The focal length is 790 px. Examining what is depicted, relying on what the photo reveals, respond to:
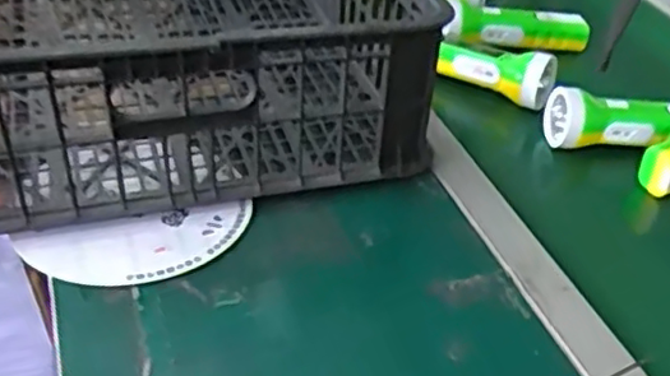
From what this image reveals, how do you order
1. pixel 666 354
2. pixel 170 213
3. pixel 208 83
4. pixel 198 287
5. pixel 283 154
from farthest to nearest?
pixel 666 354 > pixel 208 83 > pixel 283 154 > pixel 170 213 > pixel 198 287

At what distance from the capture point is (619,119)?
699mm

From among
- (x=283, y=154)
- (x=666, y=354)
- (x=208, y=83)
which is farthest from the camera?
(x=666, y=354)

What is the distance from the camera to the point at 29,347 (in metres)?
0.71

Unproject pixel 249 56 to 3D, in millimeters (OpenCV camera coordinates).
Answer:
(-55, -86, 531)

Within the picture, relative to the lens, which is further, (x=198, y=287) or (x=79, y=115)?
(x=79, y=115)

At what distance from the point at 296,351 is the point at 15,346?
0.33 m

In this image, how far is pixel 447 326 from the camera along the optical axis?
517mm

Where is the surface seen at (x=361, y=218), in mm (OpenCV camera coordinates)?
(21, 24, 605)

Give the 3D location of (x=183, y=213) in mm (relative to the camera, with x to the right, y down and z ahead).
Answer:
(-110, 19, 591)

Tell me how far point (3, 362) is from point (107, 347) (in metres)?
0.28

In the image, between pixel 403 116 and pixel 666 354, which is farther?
pixel 666 354

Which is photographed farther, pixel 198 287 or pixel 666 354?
pixel 666 354

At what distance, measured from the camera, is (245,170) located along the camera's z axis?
0.63 m

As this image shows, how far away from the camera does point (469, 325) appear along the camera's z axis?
1.697 feet

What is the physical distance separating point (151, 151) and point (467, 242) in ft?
0.85

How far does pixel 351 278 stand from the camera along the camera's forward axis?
0.55m

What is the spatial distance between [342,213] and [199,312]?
14.4 cm

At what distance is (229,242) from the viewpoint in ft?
1.88

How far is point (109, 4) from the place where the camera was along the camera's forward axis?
83.9 cm

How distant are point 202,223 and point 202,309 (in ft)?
0.28

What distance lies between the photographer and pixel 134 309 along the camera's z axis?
1.693 ft

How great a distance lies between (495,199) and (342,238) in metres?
0.15
